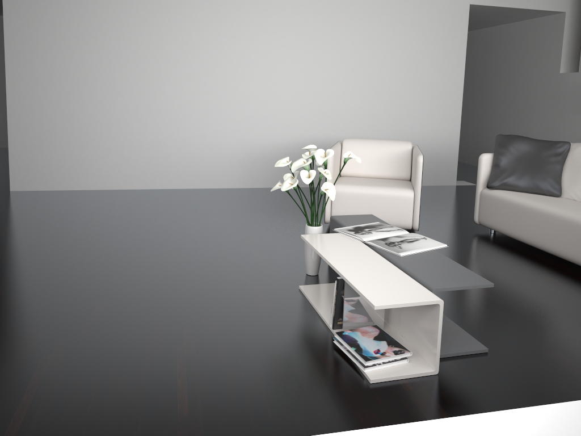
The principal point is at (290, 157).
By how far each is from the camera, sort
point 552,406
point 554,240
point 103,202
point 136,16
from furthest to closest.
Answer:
point 136,16, point 103,202, point 554,240, point 552,406

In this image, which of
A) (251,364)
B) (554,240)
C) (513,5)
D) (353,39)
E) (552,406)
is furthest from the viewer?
(513,5)

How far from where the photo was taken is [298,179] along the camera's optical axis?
5.93 m

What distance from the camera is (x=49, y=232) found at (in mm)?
3791

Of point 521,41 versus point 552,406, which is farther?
point 521,41

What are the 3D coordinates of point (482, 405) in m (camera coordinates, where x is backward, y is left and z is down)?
(-1.82, -0.70, 0.90)

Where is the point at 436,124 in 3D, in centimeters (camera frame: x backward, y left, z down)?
(-625, -182, -42)

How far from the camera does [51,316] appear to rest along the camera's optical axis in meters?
2.41

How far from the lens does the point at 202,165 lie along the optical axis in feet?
18.5

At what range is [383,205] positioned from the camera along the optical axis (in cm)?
397

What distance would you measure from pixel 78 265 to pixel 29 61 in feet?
9.61

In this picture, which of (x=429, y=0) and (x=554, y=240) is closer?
(x=554, y=240)

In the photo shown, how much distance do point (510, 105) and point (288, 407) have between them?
6.86m

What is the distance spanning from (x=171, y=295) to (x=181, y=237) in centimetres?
111

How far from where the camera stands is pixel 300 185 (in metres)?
5.95

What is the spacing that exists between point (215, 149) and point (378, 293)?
390 centimetres

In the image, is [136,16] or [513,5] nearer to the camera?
[136,16]

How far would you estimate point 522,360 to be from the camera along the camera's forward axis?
7.01 feet

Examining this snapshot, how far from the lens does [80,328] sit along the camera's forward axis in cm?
230

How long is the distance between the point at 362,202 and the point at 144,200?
2.28m

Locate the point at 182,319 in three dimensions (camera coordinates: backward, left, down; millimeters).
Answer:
(-2418, 520, 783)

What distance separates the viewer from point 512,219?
378 cm

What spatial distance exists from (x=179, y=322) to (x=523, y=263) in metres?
2.36
